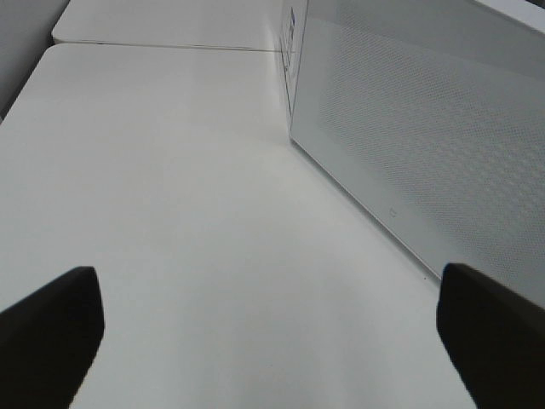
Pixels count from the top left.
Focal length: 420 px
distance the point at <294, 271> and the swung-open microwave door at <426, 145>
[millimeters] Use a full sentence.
Between the point at <294, 271> and the swung-open microwave door at <426, 145>, the distance is 167 mm.
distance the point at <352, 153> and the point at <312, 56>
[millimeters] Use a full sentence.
Between the point at <352, 153> and the point at <312, 56>, the distance is 110 mm.
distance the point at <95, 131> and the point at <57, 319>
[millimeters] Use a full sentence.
Between the point at <95, 131> and the point at <57, 319>, the distance is 475 mm.
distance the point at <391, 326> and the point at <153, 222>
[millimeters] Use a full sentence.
Between the point at <391, 326> and the point at <153, 222>, the distance is 251 mm.
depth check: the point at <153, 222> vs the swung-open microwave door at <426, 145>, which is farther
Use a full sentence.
Of the point at <153, 222> and the swung-open microwave door at <426, 145>, the one farther from the camera is the point at <153, 222>.
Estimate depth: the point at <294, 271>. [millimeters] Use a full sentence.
Seen from the camera, the point at <294, 271> lies at a depth of 405 mm.
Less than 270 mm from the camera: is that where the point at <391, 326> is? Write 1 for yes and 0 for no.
0
